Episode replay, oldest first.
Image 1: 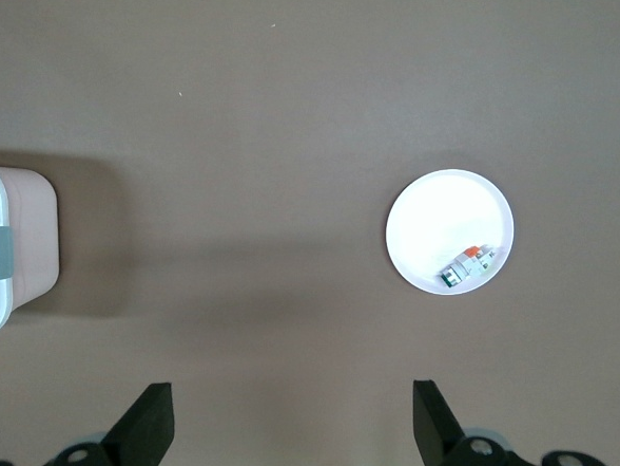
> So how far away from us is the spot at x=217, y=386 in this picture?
66.8cm
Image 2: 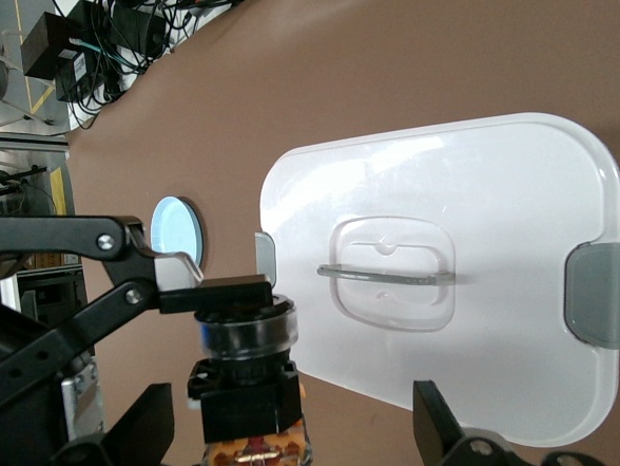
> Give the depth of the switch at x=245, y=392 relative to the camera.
12.3cm
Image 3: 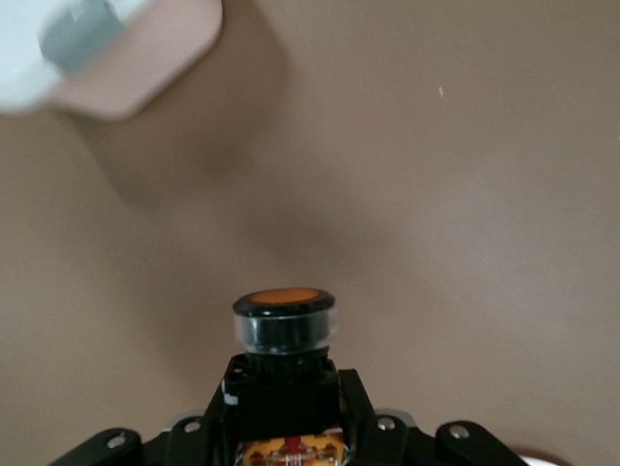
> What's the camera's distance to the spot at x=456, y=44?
39.0cm
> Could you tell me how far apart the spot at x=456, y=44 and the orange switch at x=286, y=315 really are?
37.1cm
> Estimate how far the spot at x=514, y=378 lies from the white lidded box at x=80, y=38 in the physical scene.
47.2cm
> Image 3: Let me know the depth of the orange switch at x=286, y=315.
11.9cm
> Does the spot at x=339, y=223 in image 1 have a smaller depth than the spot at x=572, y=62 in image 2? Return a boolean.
false
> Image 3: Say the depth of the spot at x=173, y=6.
36.1cm
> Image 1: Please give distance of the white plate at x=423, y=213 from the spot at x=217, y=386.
43.0cm
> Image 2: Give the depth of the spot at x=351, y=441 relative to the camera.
57.5cm
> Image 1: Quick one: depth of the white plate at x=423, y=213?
59.8cm
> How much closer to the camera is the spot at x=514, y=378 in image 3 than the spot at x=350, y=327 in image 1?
25.6cm
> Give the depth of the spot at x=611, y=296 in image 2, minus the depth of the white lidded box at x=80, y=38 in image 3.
-7.4cm
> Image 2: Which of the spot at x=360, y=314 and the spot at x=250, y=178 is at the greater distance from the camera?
the spot at x=250, y=178
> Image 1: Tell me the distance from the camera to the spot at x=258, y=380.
66.1cm
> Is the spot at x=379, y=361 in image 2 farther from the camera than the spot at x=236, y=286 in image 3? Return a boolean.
false
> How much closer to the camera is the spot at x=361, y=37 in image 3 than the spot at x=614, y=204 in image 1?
16.8cm
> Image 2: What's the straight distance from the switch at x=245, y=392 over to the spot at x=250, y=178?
58.5cm
